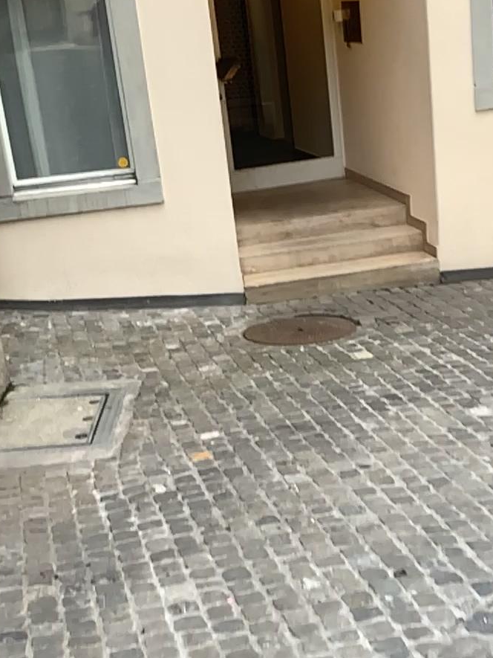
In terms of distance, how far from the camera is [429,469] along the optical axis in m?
4.59

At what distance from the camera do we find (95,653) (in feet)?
10.9

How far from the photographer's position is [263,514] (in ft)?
13.9

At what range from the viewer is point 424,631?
3.30m

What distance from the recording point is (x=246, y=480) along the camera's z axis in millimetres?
4576

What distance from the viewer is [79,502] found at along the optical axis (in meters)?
4.54
